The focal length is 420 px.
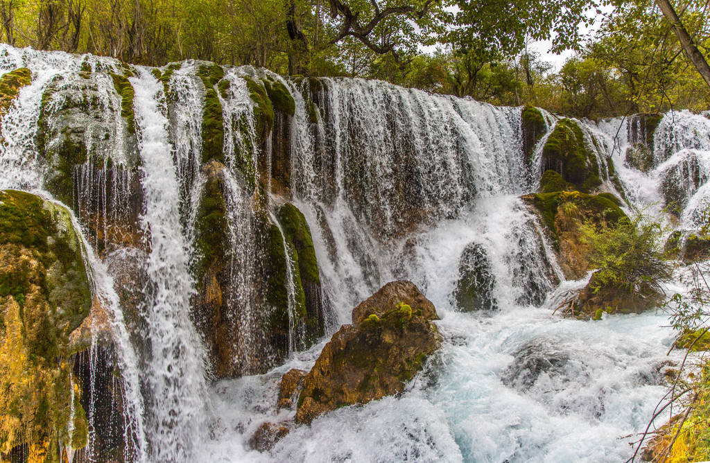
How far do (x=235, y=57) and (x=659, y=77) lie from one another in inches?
645

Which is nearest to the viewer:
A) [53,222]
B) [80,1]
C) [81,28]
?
[53,222]

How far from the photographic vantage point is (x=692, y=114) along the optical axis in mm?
14156

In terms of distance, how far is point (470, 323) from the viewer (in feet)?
25.9

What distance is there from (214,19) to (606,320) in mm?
15006

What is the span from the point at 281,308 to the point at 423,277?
13.1 ft

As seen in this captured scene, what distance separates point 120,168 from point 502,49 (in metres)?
6.56

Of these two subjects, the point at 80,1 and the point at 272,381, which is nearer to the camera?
the point at 272,381

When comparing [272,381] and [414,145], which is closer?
[272,381]

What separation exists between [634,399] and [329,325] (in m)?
5.02

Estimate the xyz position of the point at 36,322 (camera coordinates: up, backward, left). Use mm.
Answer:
(-986, -4492, 3447)

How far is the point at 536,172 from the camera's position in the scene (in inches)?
492

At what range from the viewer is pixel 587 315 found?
24.2ft

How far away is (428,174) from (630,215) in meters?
5.42

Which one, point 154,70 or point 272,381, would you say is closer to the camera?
point 272,381

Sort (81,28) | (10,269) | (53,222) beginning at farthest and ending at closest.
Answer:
(81,28) → (53,222) → (10,269)

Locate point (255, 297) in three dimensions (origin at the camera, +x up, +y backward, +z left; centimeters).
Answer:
(-113, -707, 170)

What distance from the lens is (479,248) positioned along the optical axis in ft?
30.8

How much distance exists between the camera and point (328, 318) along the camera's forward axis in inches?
320

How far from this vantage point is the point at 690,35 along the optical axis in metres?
4.20

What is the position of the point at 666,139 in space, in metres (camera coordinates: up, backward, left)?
(3.05, -13.80, -10.36)

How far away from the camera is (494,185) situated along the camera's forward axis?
12.1m

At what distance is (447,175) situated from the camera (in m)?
11.6
